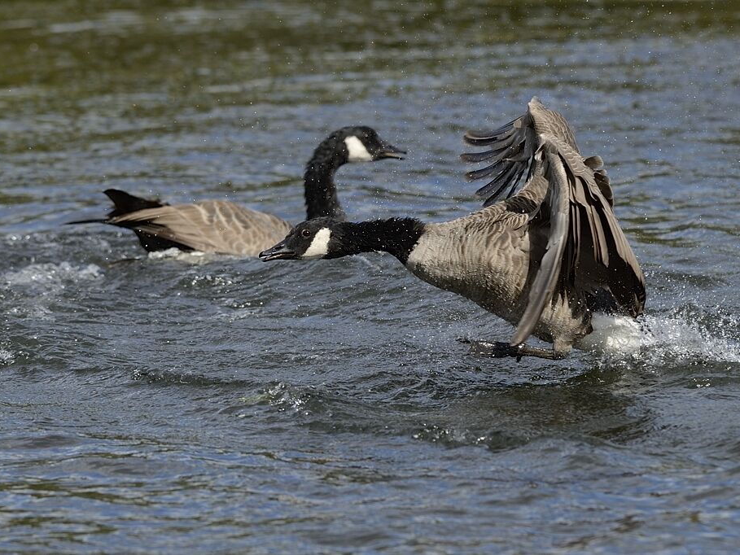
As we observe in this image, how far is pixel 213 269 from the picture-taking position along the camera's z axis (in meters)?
18.0

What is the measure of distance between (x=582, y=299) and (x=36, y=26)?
989 inches

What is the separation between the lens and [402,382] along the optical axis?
1280cm

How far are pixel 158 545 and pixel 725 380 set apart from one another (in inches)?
175

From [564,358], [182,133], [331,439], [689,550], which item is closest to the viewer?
[689,550]

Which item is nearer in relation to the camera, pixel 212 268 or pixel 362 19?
pixel 212 268

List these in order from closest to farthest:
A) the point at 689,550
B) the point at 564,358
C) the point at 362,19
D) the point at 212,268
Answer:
the point at 689,550
the point at 564,358
the point at 212,268
the point at 362,19

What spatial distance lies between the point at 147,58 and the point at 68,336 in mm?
17948

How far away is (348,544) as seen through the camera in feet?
28.5

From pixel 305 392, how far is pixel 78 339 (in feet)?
9.47

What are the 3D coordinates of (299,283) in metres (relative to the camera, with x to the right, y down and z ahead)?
(-0.54, 0.05, 17.02)

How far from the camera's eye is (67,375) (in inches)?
529

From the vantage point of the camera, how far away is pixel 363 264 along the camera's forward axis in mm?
17423

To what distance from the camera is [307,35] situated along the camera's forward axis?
111 feet

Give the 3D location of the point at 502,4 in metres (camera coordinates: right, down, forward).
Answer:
(2.15, -4.42, 35.61)

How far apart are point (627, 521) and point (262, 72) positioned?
22.0 meters

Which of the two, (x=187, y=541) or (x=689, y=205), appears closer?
(x=187, y=541)

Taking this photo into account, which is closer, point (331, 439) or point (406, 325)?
point (331, 439)

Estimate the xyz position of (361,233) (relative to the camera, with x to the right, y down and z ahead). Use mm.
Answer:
(-52, -258, 12798)

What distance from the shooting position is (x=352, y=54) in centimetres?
3116

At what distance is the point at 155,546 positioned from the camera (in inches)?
348

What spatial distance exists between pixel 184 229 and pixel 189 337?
3.60 m

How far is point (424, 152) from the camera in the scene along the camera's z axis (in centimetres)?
2300
